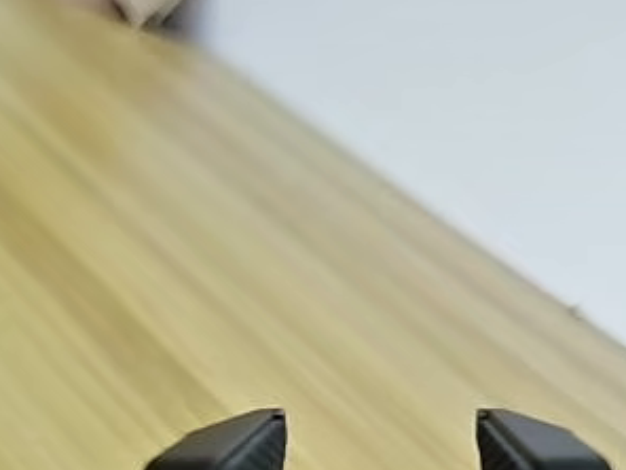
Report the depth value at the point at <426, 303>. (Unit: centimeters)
49.1 centimeters
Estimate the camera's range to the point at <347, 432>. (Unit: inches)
11.9 inches
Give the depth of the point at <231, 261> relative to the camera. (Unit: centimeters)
42.4 centimeters
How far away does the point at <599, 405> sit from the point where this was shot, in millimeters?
448 millimeters
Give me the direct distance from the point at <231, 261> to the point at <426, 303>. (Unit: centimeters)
15.8 centimeters
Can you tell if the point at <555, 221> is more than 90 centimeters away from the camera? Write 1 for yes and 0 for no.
0
